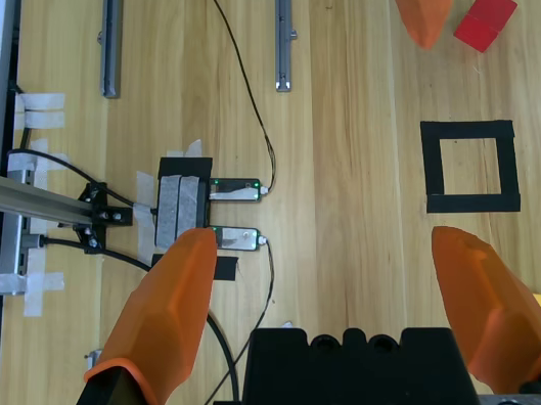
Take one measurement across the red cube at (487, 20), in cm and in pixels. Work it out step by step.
Actual size ≈ 3.8 cm
Edges: (470, 9), (501, 30)
Size in the image = √((501 − 470)² + (30 − 9)²) = 37 px
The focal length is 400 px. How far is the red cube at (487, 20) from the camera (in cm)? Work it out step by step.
Distance = focal length × actual size ÷ size in the image = 400 × 3.8 ÷ 37 = 41.1 cm
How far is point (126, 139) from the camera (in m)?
0.43
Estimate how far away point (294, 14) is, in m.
0.46
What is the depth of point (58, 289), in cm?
41.5
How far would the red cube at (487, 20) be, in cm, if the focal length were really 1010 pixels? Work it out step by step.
Distance = focal length × actual size ÷ size in the image = 1010 × 3.8 ÷ 37 = 103.7 cm
